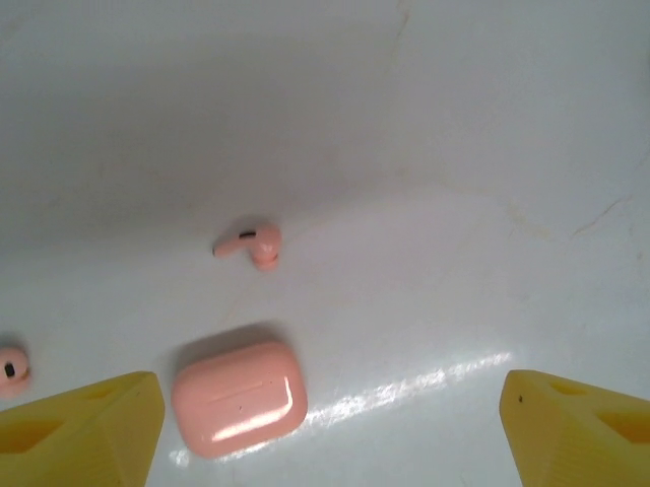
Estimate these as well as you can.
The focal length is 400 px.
range to pixel x=415, y=413: 212 millimeters.
the salmon-pink earbud at x=252, y=245 distance from lens: 182 millimeters.
depth of the shut pink charging case at x=239, y=397: 176 millimeters.
the salmon-pink earbud at x=252, y=245 to pixel x=345, y=406 straight line: 97 millimeters.
straight-line distance the shut pink charging case at x=239, y=397 to pixel x=506, y=333: 145 millimeters.
pixel x=394, y=301 z-depth: 208 millimeters.
depth of pixel x=506, y=333: 219 millimeters.
